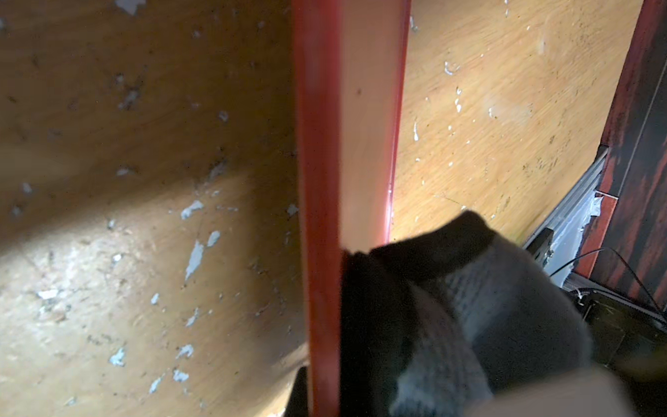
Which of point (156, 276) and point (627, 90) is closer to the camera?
point (156, 276)

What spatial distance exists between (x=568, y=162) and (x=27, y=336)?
1.750 ft

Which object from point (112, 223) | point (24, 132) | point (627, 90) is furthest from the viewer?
point (627, 90)

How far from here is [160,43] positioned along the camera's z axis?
92mm

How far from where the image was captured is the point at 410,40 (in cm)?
16.2

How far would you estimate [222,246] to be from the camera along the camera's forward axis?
0.133m

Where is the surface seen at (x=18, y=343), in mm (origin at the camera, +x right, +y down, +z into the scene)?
(-94, 37, 96)

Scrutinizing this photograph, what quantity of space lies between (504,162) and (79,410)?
12.62 inches

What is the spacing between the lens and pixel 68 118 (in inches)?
3.30

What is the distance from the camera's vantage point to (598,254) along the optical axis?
2.187 ft

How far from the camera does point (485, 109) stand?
0.245 metres

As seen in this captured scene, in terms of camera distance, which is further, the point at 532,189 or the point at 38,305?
the point at 532,189

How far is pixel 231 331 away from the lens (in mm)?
153

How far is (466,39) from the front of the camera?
196 millimetres

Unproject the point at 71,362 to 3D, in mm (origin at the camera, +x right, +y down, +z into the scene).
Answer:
(-87, 48, 109)

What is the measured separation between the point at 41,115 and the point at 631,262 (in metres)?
0.819

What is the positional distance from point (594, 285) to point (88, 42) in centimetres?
85.4
